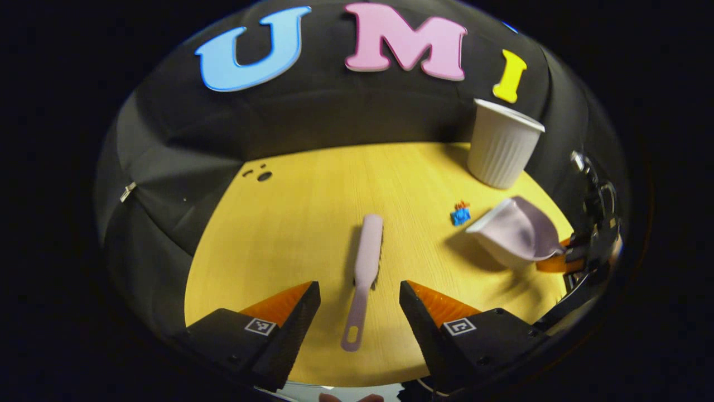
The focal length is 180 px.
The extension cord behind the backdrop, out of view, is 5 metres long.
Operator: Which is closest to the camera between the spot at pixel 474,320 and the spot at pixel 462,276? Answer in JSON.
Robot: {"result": "spot at pixel 474,320"}
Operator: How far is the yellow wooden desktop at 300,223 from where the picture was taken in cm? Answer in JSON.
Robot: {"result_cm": 32.4}
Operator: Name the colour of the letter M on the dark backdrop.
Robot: Pink
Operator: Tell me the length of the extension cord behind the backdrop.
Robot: The extension cord is 5 metres long.
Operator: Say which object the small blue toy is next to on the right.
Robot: The small blue toy is next to the dustpan.
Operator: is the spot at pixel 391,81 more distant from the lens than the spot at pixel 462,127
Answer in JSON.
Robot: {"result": false}
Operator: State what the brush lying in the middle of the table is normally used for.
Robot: Sweeping up dust and debris
